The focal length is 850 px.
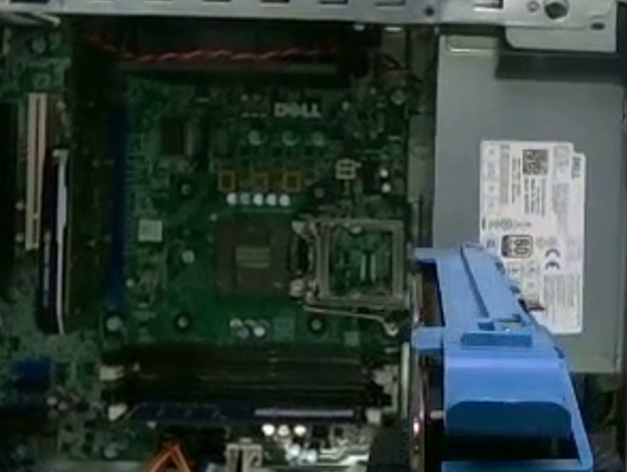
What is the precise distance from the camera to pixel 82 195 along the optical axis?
0.438m

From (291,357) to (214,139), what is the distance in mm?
130

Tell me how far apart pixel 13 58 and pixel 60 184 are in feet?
0.367

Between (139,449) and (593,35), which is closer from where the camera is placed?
(593,35)

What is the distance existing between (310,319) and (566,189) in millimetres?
200

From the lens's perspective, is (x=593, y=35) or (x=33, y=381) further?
(x=33, y=381)

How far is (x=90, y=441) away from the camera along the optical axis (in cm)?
51.0

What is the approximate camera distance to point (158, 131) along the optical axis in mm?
490

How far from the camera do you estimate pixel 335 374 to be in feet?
1.602

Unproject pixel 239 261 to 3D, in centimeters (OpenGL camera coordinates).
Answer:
(-4.0, -1.4, -49.2)

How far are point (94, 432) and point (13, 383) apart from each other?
53 millimetres

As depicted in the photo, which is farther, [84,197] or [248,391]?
[248,391]

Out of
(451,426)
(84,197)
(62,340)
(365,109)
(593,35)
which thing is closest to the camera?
(451,426)

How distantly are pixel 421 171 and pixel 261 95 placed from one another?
100 mm

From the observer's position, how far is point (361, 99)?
1.560 ft

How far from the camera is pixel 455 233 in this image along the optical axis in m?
0.338

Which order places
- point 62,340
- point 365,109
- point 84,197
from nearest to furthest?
1. point 84,197
2. point 365,109
3. point 62,340

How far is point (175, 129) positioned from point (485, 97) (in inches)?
8.42

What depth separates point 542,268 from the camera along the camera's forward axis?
337mm

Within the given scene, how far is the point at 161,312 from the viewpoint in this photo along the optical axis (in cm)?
50.0

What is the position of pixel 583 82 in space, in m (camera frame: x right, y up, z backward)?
(0.108, 0.062, -0.327)

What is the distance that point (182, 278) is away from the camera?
1.630 ft

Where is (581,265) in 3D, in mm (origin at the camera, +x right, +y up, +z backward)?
(108, -12, -335)
